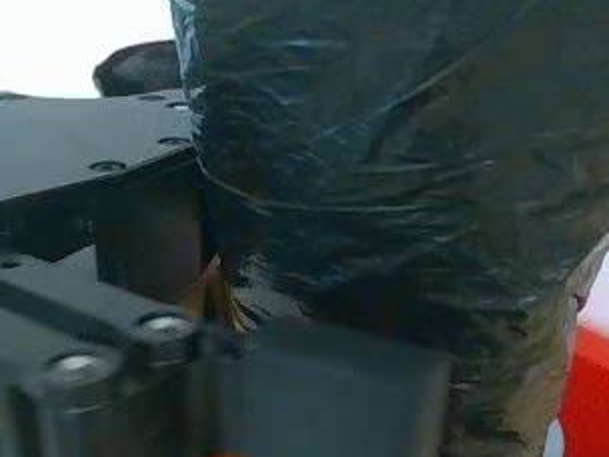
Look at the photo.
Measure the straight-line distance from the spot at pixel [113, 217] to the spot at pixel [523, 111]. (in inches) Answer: About 2.5 in, straight-line.
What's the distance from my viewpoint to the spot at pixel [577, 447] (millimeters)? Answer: Roughly 313 mm from the viewpoint.
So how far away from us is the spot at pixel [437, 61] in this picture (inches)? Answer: About 2.6 in from the camera.
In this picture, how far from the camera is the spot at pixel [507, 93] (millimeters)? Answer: Looks like 68 mm.
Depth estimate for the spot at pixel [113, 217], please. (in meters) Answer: That's 0.111 m.
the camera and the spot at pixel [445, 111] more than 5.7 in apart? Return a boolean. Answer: false
